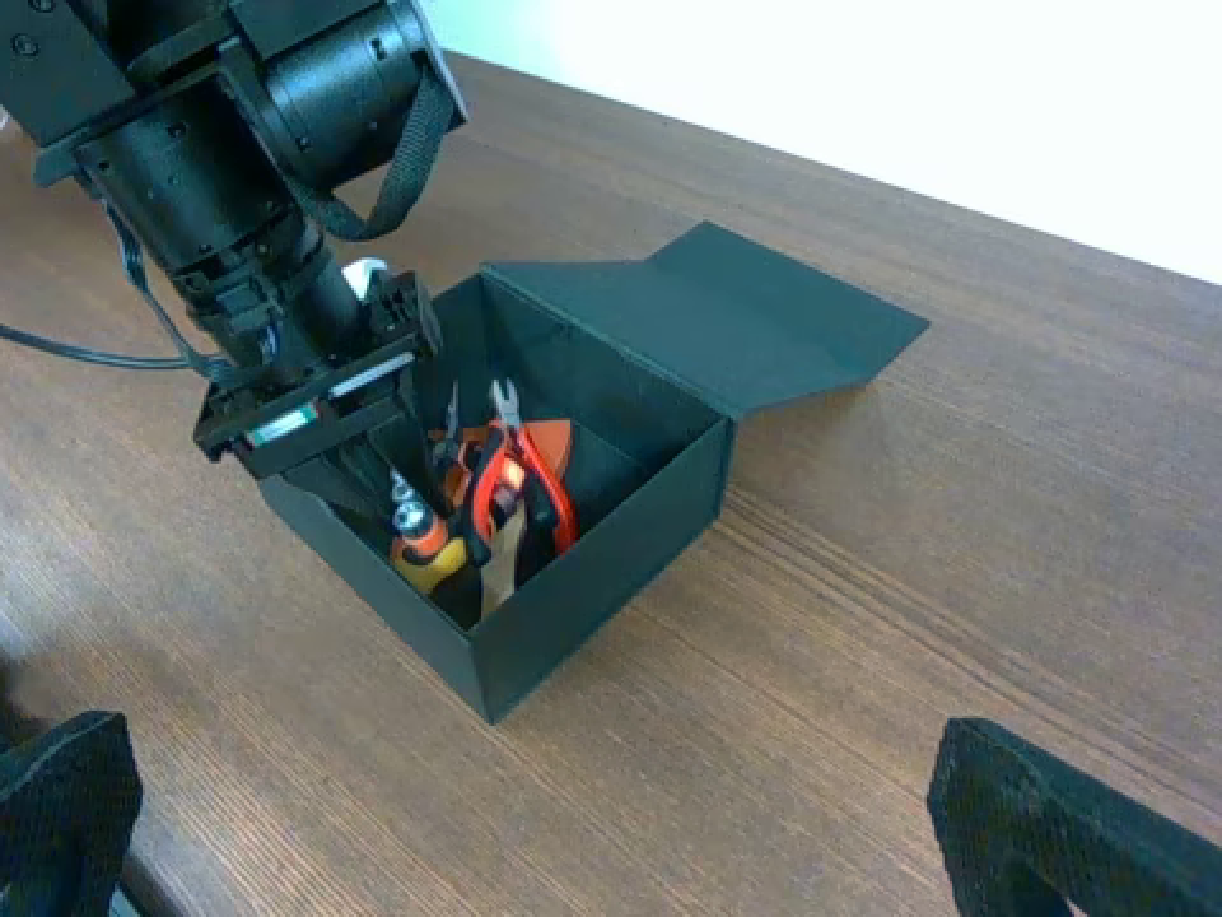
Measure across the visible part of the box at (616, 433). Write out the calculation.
Real size ≈ 21.4 cm
Endpoints: (473, 277), (704, 529)
Size in pixels = √((704 - 473)² + (529 - 277)²) = 342 px
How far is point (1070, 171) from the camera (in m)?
0.623
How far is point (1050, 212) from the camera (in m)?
0.649
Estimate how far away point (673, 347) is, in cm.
48.2
